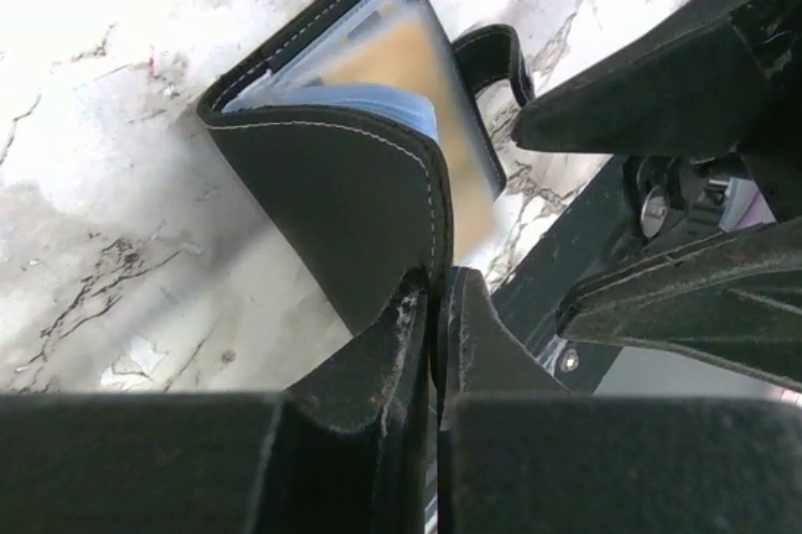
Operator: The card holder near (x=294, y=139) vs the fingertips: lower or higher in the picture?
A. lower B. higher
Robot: B. higher
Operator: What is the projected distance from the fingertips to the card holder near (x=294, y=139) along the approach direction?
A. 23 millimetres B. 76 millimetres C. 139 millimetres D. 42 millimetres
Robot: A. 23 millimetres
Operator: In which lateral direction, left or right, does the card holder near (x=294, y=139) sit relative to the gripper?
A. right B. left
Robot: B. left
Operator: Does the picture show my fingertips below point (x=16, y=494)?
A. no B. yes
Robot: A. no
